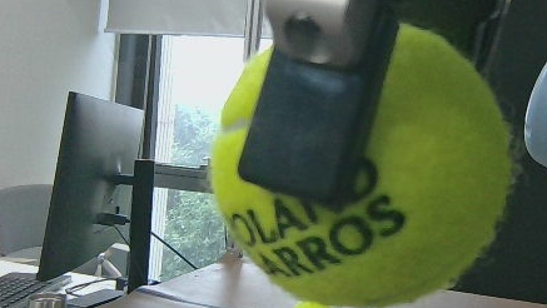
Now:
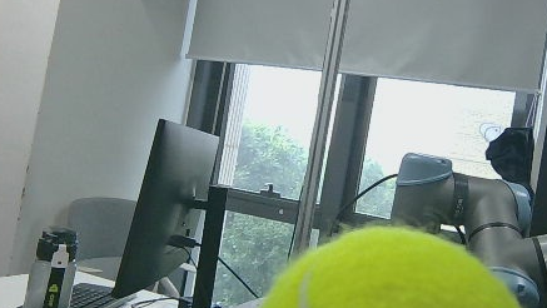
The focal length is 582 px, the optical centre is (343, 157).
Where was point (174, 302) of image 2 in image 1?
[112, 282]
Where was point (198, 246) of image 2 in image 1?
[128, 222]
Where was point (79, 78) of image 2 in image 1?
out of view
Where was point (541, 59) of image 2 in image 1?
hidden
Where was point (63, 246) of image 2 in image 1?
out of view
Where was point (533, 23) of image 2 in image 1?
out of view
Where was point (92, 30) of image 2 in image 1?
out of view
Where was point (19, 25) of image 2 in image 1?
out of view
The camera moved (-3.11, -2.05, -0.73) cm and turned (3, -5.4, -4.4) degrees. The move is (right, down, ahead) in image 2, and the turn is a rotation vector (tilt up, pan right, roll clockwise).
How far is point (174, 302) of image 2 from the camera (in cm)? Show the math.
Same point in image 1: (112, 282)
Lens distortion: small
With the camera's turn undone = (112, 282) rotated by (-3, 5.4, 4.4) degrees = (161, 294)
Parallax in x = 161 - 174 = -13 px
Pixels from centre = 161 - 343 = -182 px
Depth = (focal length * move right - pixels from centre * move ahead) / parallax = (582 * (-3.11) - (-182) * (-0.73)) / (-13) = (-1810.02 - 132.86) / (-13) = -1942.88 / (-13) = 149.5 cm
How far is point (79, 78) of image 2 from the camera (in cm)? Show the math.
Same point in image 1: out of view, so can't triangulate
Estimated depth ~ 235.3 cm
